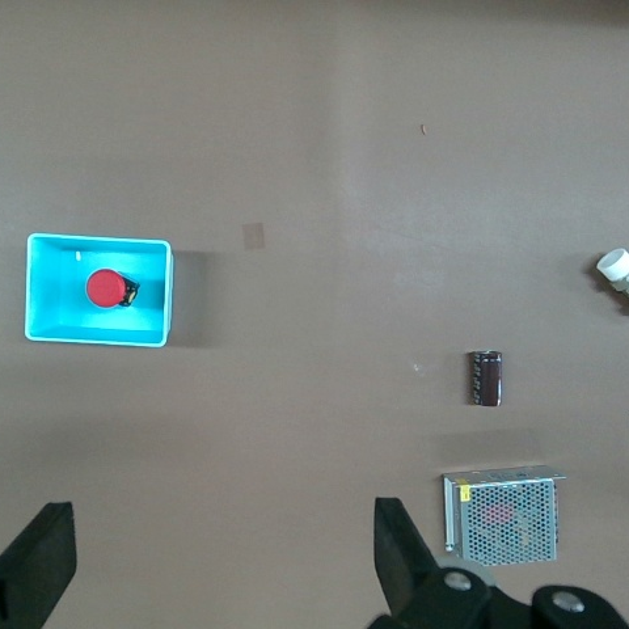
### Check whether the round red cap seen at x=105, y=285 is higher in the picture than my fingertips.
Yes.

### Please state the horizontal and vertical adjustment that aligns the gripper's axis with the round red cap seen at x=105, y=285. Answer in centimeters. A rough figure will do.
Move the gripper 14 cm to the left and 7 cm up.

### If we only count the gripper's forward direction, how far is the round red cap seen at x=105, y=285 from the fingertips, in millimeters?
347 mm more.

